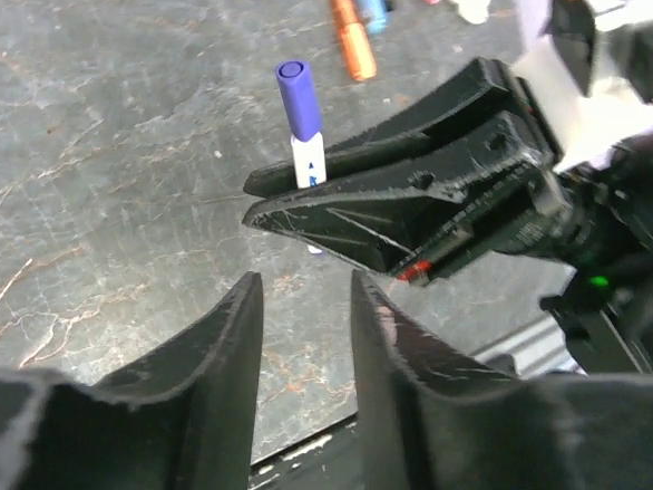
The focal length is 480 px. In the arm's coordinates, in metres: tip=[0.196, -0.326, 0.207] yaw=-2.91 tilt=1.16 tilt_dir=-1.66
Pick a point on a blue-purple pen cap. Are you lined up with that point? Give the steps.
Blue-purple pen cap: at (293, 71)
Where the gripper would land if it went straight down: (126, 296)
Gap right in the picture ~ 0.001 m
Gap up in the picture ~ 0.075 m
Picture right, in the arm's axes = (cos(yaw), sin(yaw)) = (cos(-2.91), sin(-2.91)) = (-0.973, -0.230)
Picture up, in the arm's axes = (-sin(yaw), cos(yaw)) = (0.230, -0.973)
Move = gap right * picture right + gap up * picture up = 0.001 * (-0.973, -0.230) + 0.075 * (0.230, -0.973) = (0.016, -0.073) m
New position = tip + move = (0.196, -0.326) + (0.016, -0.073) = (0.212, -0.399) m
Length of the move = sqrt(0.016**2 + (-0.073)**2) = 0.075 m
Lined up (within 0.02 m)? 0.075 >= 0.02, so no
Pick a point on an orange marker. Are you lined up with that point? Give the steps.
Orange marker: at (356, 46)
Where the gripper would land if it went straight down: (126, 296)
Gap right in the picture ~ 0.180 m
Gap up in the picture ~ 0.222 m
Picture right, in the arm's axes = (cos(yaw), sin(yaw)) = (cos(-2.91), sin(-2.91)) = (-0.973, -0.230)
Picture up, in the arm's axes = (-sin(yaw), cos(yaw)) = (0.230, -0.973)
Move = gap right * picture right + gap up * picture up = 0.180 * (-0.973, -0.230) + 0.222 * (0.230, -0.973) = (-0.124, -0.257) m
New position = tip + move = (0.196, -0.326) + (-0.124, -0.257) = (0.072, -0.583) m
Length of the move = sqrt((-0.124)**2 + (-0.257)**2) = 0.285 m
Lined up (within 0.02 m)? 0.285 >= 0.02, so no
